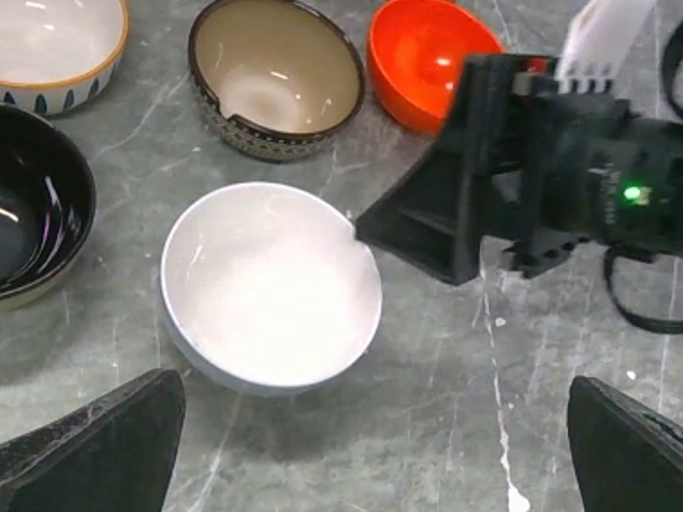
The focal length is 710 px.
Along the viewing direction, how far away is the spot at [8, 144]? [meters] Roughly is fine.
0.38 meters
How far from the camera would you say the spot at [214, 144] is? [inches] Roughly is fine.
19 inches
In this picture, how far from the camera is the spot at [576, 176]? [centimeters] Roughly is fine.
30 centimeters
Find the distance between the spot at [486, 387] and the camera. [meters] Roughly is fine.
0.46 meters
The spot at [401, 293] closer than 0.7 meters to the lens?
yes
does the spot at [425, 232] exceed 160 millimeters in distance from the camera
yes
